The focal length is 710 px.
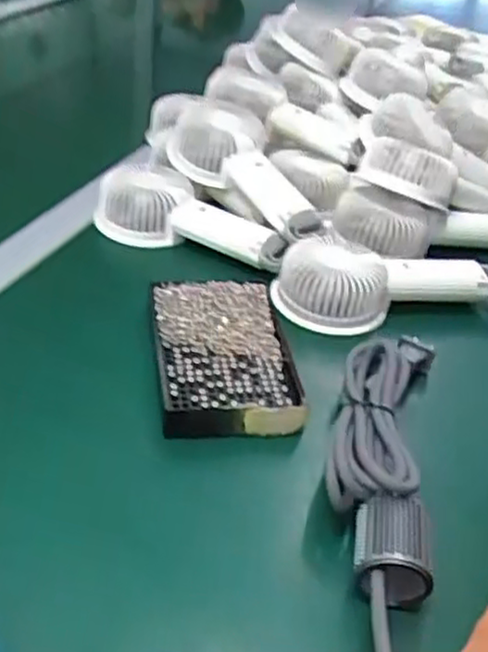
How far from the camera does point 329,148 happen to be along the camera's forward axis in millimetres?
670

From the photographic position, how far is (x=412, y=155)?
1.974 ft

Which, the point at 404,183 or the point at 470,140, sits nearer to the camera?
the point at 404,183

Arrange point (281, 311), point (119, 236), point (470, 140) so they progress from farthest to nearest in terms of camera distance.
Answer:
1. point (470, 140)
2. point (119, 236)
3. point (281, 311)

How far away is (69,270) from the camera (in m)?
0.565

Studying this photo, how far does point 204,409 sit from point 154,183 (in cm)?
25.6

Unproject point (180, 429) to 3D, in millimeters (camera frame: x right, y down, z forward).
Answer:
(-39, 63, 426)

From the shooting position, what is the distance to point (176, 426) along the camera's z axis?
425mm

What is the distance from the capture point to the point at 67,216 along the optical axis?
604 mm

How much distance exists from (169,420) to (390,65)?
480 mm

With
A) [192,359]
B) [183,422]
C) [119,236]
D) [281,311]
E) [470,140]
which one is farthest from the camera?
[470,140]

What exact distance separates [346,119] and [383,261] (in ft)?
0.719

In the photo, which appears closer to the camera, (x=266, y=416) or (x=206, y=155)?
(x=266, y=416)

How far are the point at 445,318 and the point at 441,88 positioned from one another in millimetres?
352

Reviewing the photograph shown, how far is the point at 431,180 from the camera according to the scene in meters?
0.600

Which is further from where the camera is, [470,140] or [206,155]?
[470,140]

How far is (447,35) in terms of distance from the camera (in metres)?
1.068

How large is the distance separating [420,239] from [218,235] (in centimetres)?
17.6

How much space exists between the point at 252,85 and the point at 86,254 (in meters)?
0.237

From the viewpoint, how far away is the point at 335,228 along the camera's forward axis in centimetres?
61.4

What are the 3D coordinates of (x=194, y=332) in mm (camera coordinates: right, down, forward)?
(-34, 4, 488)

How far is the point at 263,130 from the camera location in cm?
66.3

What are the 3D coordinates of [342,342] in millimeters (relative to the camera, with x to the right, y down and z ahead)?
(73, 12, 534)
